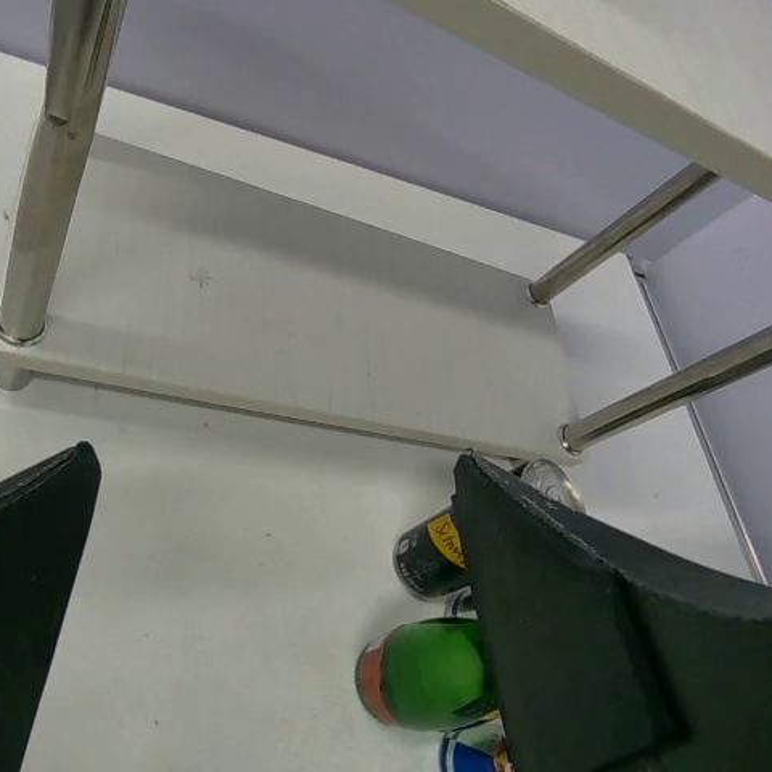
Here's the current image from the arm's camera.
* **L/R offset from the gripper to the green bottle (millimetres; positive means left):** -82
* **end effector approach distance the green bottle (millimetres):** 27
